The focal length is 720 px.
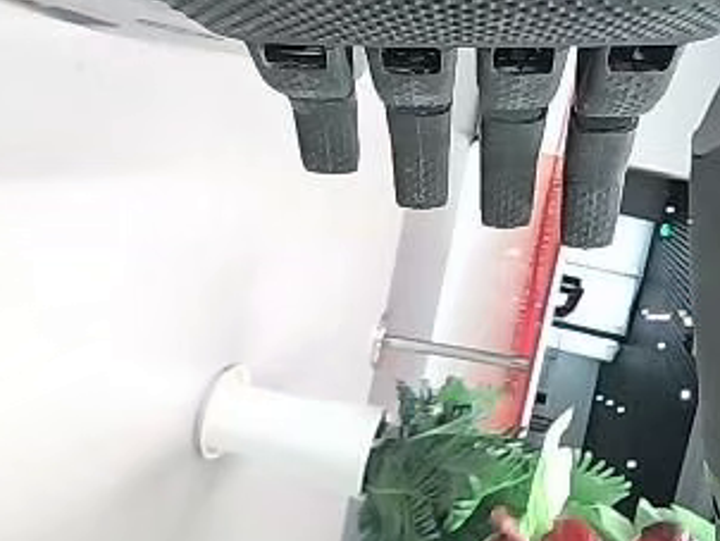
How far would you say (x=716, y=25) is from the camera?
73mm

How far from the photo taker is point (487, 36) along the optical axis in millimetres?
80

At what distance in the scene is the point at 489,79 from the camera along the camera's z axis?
0.397 feet

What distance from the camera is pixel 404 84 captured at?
0.427 ft

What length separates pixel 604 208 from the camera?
0.153 m

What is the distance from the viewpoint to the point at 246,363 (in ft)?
5.556

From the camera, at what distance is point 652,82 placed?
4.26 inches
